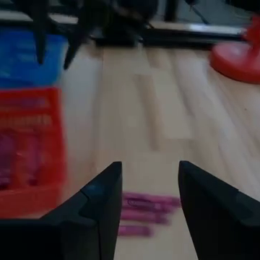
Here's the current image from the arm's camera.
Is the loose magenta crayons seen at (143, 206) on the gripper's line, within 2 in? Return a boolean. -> false
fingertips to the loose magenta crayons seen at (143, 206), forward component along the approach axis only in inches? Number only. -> 3.9
